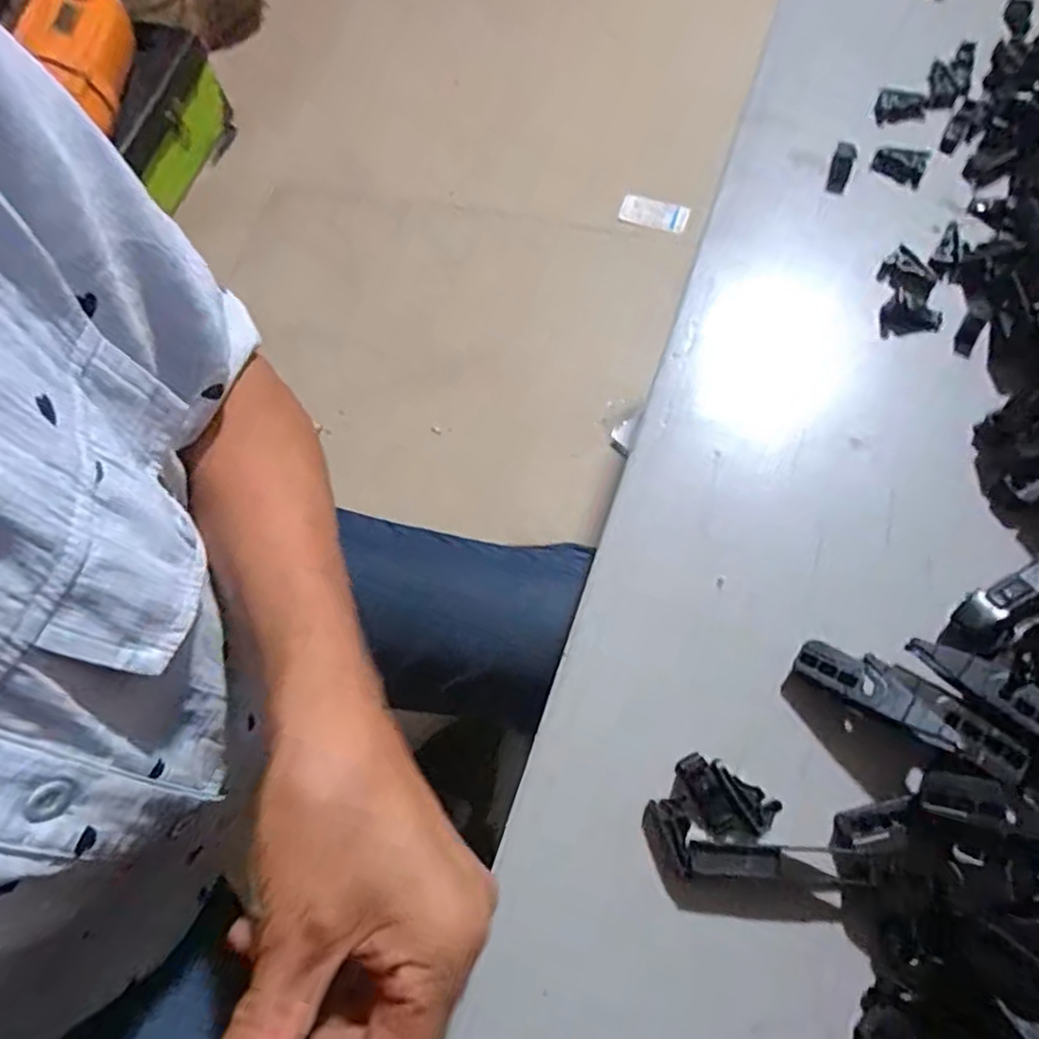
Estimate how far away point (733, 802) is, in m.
0.258
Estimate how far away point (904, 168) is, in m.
0.388
